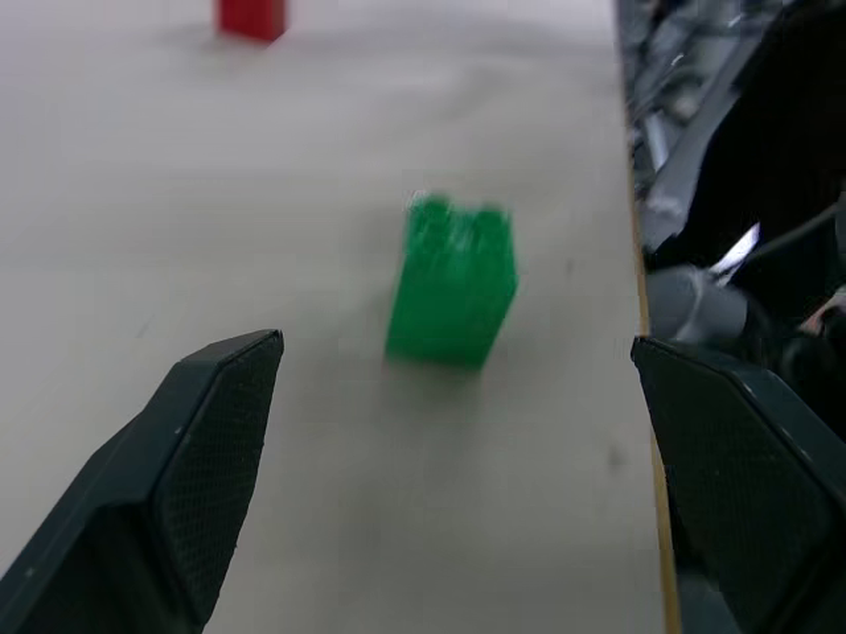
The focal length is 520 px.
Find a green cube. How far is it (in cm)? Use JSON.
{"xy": [456, 289], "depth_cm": 14.5}
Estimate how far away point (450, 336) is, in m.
0.159
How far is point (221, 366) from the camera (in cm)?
7.5
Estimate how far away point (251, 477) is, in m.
0.084
